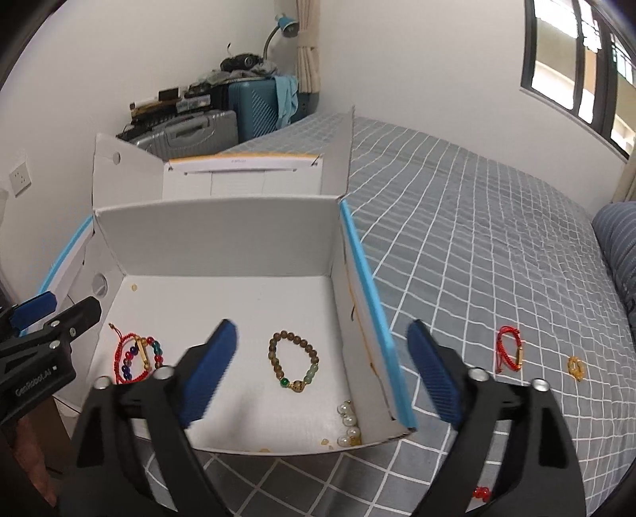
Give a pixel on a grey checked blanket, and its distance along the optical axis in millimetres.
<477, 247>, 439 millimetres
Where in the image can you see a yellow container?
not in this picture
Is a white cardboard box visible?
yes
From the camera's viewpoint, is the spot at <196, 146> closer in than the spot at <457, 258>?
no
